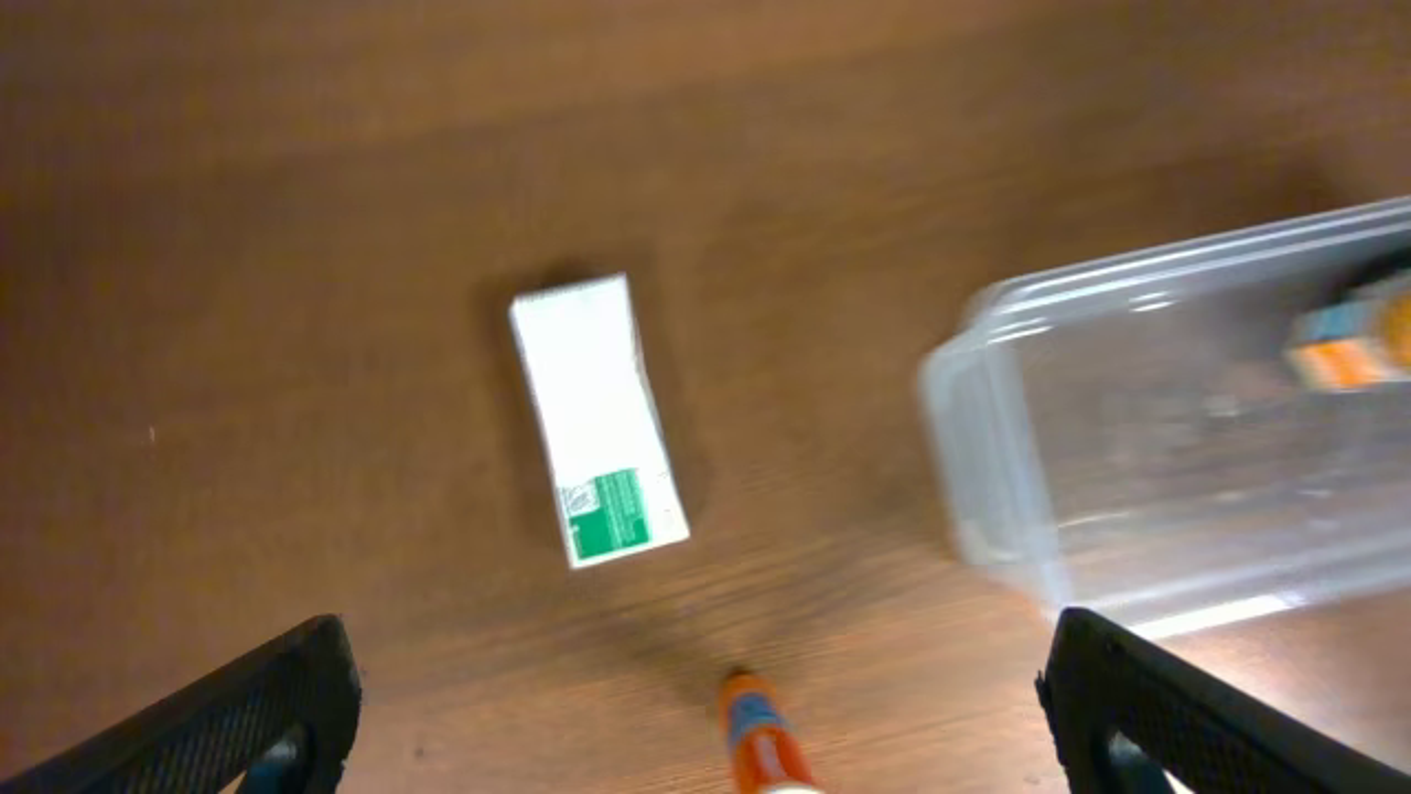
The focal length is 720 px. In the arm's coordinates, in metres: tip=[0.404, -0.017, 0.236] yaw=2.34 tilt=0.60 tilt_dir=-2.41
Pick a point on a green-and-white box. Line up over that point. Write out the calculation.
Green-and-white box: pixel (576, 327)
Where the gripper would land: (688, 545)
Error right in the picture ≈ -0.052 m
Error up in the picture ≈ 0.096 m
Picture right, in the arm's axes = (cos(yaw), sin(yaw)) = (cos(2.34), sin(2.34)) = (-0.696, 0.718)
Picture up, in the arm's axes = (-sin(yaw), cos(yaw)) = (-0.718, -0.696)
Move = error right × picture right + error up × picture up = -0.052 × (-0.696, 0.718) + 0.096 × (-0.718, -0.696) = (-0.033, -0.104) m
Target = tip + move = (0.404, -0.017) + (-0.033, -0.104) = (0.371, -0.121) m
Length of the move = √((-0.033)² + (-0.104)²) = 0.109 m
Already lined up (within 0.02 m)? 0.109 ≥ 0.02, so no
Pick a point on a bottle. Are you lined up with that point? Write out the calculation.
Bottle: pixel (752, 709)
Where the gripper would land: (688, 545)
Error right in the picture ≈ 0.027 m
Error up in the picture ≈ -0.063 m
Picture right, in the arm's axes = (cos(yaw), sin(yaw)) = (cos(2.34), sin(2.34)) = (-0.696, 0.718)
Picture up, in the arm's axes = (-sin(yaw), cos(yaw)) = (-0.718, -0.696)
Move = error right × picture right + error up × picture up = 0.027 × (-0.696, 0.718) + (-0.063) × (-0.718, -0.696) = (0.026, 0.063) m
Target = tip + move = (0.404, -0.017) + (0.026, 0.063) = (0.430, 0.046) m
Length of the move = √(0.026² + 0.063²) = 0.068 m
Lined up (within 0.02 m)? 0.068 ≥ 0.02, so no
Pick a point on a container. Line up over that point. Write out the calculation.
Container: pixel (1178, 492)
Where the gripper would land: (688, 545)
Error right in the picture ≈ 0.240 m
Error up in the picture ≈ 0.028 m
Picture right, in the arm's axes = (cos(yaw), sin(yaw)) = (cos(2.34), sin(2.34)) = (-0.696, 0.718)
Picture up, in the arm's axes = (-sin(yaw), cos(yaw)) = (-0.718, -0.696)
Move = error right × picture right + error up × picture up = 0.240 × (-0.696, 0.718) + 0.028 × (-0.718, -0.696) = (-0.187, 0.153) m
Target = tip + move = (0.404, -0.017) + (-0.187, 0.153) = (0.217, 0.136) m
Length of the move = √((-0.187)² + 0.153²) = 0.242 m
Already lined up (within 0.02 m)? 0.242 ≥ 0.02, so no
